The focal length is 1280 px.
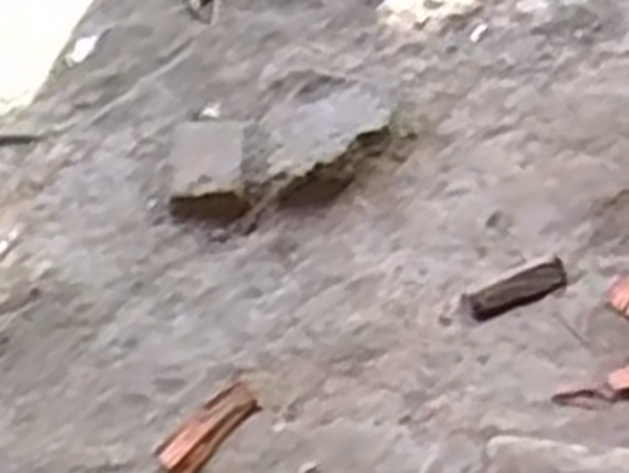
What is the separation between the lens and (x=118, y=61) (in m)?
0.769

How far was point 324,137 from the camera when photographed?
706 millimetres

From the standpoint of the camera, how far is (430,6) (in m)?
0.766

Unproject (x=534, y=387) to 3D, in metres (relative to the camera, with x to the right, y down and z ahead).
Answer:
(0.107, 0.073, 0.622)

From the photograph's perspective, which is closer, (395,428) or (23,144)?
(395,428)

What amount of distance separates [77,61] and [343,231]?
0.667 feet

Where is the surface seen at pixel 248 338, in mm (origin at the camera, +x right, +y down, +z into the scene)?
(-33, 52, 664)

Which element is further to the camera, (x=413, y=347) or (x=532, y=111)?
(x=532, y=111)

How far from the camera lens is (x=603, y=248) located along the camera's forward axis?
667 mm

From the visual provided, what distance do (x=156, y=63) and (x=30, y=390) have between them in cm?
21.6

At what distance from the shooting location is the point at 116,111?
75.2cm

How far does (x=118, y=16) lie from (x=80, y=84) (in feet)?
0.189

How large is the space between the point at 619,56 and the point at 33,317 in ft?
1.179

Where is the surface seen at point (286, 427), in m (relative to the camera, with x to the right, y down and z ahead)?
(-0.013, 0.093, 0.634)

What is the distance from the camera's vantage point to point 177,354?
0.662 meters

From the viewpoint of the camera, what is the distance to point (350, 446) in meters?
0.621

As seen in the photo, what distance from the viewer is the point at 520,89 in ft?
2.380

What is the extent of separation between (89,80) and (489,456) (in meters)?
0.332

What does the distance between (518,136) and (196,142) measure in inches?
7.11

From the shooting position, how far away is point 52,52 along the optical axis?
78.6 centimetres
